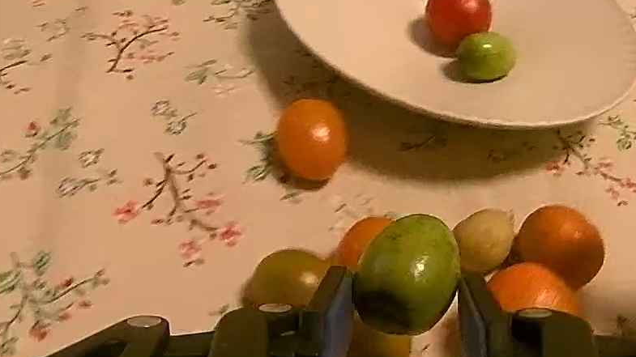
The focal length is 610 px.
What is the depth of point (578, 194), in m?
0.285
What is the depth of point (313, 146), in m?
0.255
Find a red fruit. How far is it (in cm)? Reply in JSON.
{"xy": [459, 13], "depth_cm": 33.4}
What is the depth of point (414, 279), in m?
0.144
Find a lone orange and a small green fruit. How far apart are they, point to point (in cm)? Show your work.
Lone orange: at (309, 138), depth ≈ 25.5 cm
Small green fruit: at (485, 57), depth ≈ 31.8 cm
Gap in the image plane ≈ 9.4 cm
Depth gap = 31.8 − 25.5 = 6.3 cm
Straight-line distance = √(gap in the image plane² + depth gap²) = √(9.4² + 6.3²) = 11.3 cm
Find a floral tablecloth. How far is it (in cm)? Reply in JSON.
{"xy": [16, 76], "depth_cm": 26.9}
